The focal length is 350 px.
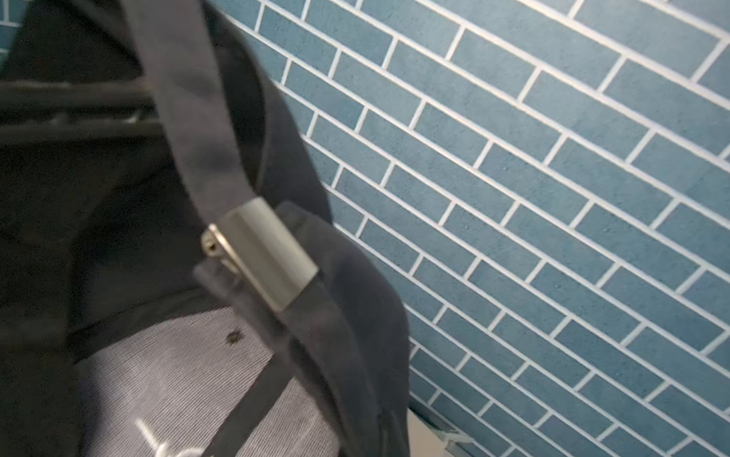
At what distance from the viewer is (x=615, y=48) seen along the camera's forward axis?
35.8 cm

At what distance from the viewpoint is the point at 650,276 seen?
39.9 cm

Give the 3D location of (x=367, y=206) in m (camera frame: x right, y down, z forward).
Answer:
(0.004, -0.029, 0.509)

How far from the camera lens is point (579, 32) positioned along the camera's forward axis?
1.197 feet

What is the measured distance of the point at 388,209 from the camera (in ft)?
1.634

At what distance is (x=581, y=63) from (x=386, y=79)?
0.709ft

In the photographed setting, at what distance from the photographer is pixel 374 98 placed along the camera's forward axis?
461mm

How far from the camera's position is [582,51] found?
1.210 ft

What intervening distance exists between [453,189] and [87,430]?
406 millimetres

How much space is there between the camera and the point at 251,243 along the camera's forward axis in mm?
72

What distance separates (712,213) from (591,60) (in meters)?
0.191

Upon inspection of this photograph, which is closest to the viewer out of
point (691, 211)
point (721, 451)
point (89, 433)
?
point (89, 433)

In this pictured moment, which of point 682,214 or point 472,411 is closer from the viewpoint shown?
point 682,214

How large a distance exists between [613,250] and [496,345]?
0.186 metres

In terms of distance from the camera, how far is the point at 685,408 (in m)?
0.419

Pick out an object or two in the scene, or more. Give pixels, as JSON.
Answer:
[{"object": "strap", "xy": [182, 79]}]

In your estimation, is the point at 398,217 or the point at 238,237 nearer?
the point at 238,237

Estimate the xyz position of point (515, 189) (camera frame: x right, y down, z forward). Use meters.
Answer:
(0.184, -0.044, 0.429)
